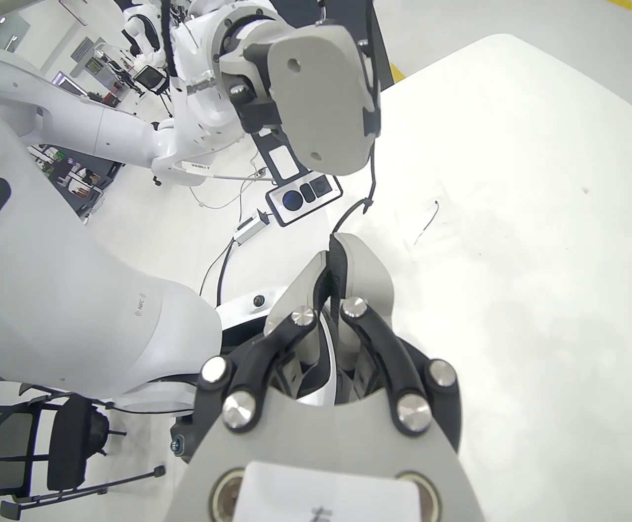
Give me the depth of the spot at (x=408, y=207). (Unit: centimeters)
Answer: 46.0 cm
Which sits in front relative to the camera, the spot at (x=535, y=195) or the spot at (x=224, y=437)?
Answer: The spot at (x=224, y=437)
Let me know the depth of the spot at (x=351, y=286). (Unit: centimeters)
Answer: 10.2 cm
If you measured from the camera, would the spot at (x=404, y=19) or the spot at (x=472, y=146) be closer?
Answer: The spot at (x=472, y=146)
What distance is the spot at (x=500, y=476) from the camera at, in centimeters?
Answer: 24.9 cm
